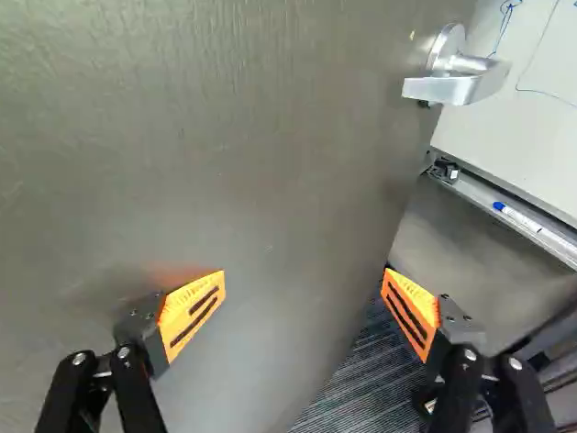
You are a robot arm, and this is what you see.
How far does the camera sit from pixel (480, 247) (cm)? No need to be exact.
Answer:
Maybe 76 cm.
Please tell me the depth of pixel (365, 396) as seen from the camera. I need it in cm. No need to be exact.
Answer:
It's 78 cm away.
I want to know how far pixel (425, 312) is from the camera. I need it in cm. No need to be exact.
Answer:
Looks like 12 cm.
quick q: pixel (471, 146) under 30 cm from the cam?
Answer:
no
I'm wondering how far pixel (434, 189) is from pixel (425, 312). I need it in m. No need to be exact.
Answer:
Straight line: 0.98 m.
